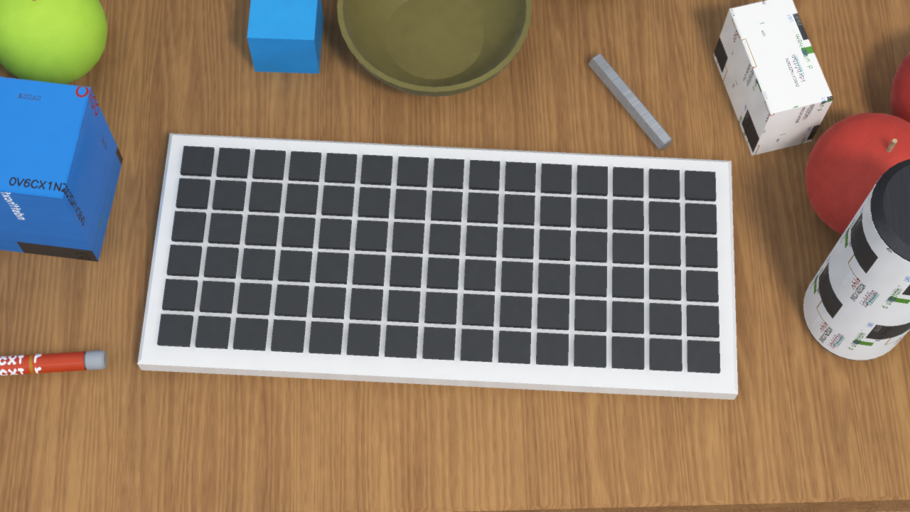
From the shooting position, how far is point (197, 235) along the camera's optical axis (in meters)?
0.742

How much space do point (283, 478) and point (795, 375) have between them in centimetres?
26.5

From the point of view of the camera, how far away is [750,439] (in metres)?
0.722

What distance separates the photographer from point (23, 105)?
698 millimetres

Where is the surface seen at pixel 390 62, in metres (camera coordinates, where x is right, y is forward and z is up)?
(-0.036, 0.796, 0.107)

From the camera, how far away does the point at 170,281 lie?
28.82 inches

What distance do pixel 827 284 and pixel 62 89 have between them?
385mm

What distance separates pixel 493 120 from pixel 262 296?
0.164 meters

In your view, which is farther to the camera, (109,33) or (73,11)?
(109,33)

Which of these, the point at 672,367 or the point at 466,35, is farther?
the point at 466,35

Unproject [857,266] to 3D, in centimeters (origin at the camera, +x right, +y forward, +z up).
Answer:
(18.4, 65.7, -0.5)

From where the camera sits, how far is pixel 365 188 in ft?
2.473

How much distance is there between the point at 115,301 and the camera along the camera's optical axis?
746 millimetres

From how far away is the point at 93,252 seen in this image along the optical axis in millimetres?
742

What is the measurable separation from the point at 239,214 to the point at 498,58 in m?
0.166

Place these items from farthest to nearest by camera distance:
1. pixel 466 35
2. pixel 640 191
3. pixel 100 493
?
pixel 466 35
pixel 640 191
pixel 100 493

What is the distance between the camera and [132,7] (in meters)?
0.814
